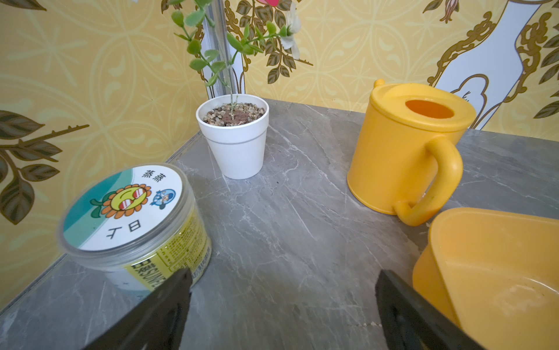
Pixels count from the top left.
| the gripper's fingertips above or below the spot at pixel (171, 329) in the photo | above |
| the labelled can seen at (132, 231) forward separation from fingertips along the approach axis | 3.0 centimetres |
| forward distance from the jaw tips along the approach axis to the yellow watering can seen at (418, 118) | 10.4 centimetres |
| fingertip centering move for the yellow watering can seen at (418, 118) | right: 11.7 centimetres and up: 5.0 centimetres |
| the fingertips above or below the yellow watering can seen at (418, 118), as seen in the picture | below |
